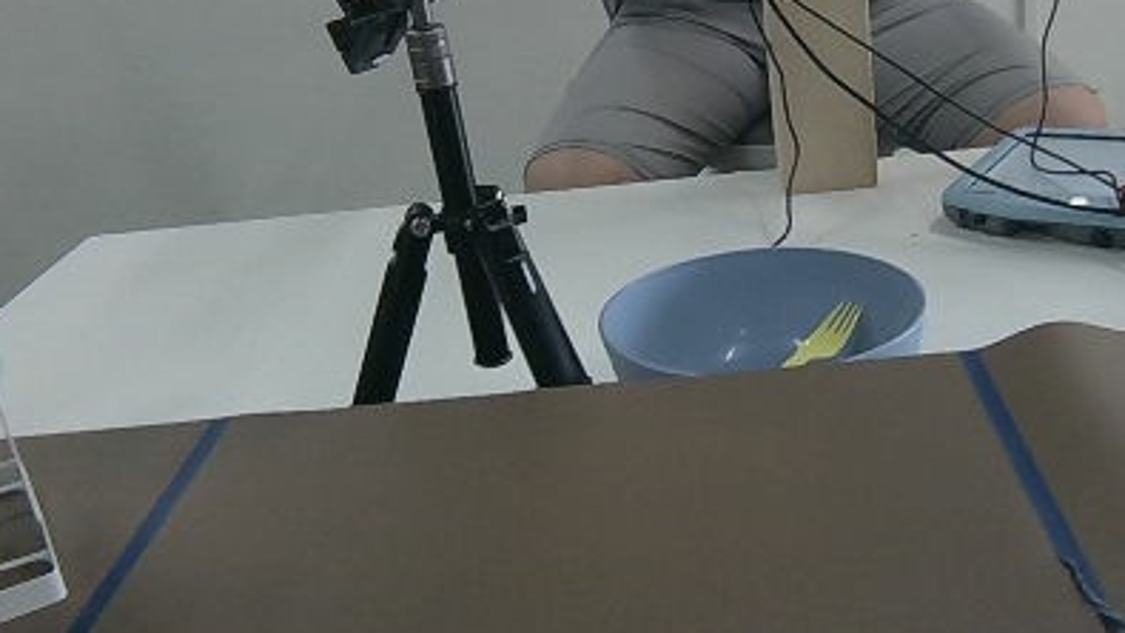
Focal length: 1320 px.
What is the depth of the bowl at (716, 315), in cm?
79.6
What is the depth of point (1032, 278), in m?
1.03
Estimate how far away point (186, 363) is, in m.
1.04
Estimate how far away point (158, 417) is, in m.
0.96
